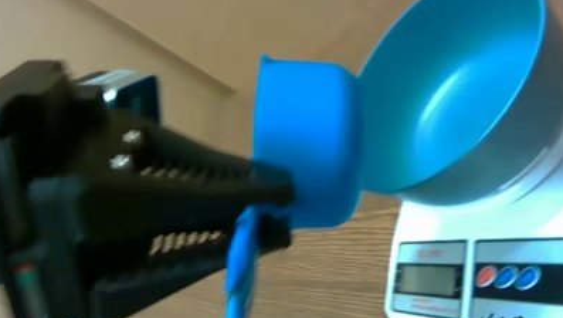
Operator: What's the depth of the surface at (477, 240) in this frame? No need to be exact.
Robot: 0.31 m.
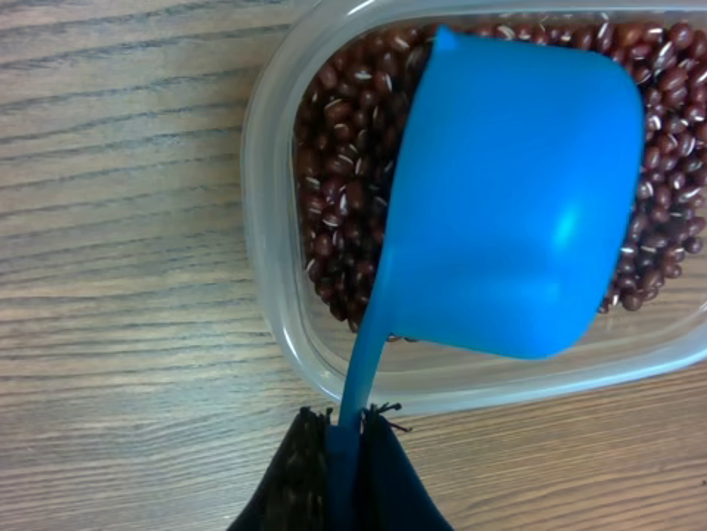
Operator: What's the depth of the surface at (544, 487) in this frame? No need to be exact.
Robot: 0.29 m.
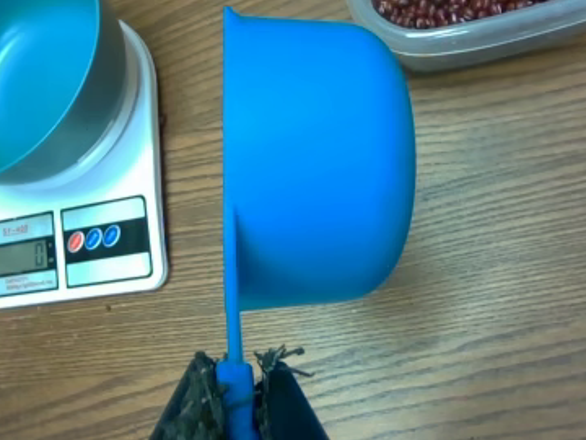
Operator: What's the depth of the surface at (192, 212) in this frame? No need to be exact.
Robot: 0.36 m.
